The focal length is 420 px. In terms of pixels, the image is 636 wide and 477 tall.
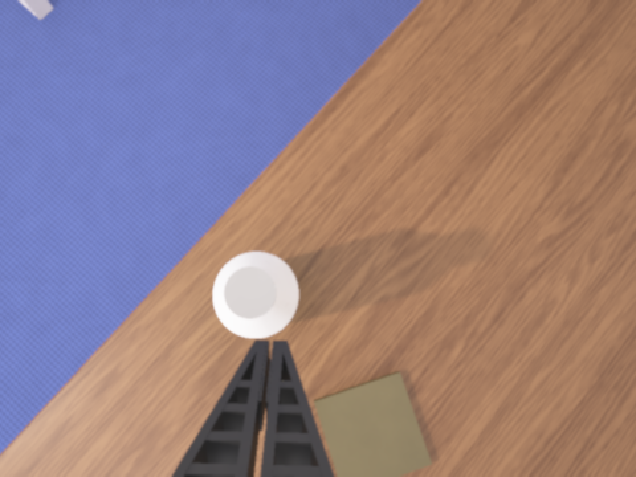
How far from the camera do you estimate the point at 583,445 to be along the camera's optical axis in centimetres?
39.1

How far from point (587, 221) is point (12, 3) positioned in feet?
5.589

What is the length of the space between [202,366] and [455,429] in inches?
9.34

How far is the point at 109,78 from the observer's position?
128.4 centimetres

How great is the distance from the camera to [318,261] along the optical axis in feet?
1.310

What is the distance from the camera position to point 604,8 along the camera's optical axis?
1.518 feet

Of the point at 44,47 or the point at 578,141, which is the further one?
the point at 44,47

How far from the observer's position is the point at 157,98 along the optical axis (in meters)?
1.285

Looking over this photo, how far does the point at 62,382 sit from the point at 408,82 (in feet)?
3.987

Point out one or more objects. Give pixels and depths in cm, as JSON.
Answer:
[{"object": "bottle", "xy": [256, 294], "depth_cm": 23.7}, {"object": "tile", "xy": [372, 429], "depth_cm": 37.2}]

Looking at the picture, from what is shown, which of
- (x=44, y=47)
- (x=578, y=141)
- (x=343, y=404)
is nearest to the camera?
(x=343, y=404)

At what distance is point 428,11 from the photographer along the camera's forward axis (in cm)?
44.8

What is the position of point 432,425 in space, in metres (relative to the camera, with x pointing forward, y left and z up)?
(0.384, -0.103, -0.170)

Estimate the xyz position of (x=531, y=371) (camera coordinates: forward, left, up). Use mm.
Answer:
(398, -197, -124)

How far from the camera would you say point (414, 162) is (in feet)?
1.382

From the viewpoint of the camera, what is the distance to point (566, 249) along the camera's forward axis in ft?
1.372

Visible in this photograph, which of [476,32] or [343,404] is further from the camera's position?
[476,32]

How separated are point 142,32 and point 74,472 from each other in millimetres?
1343
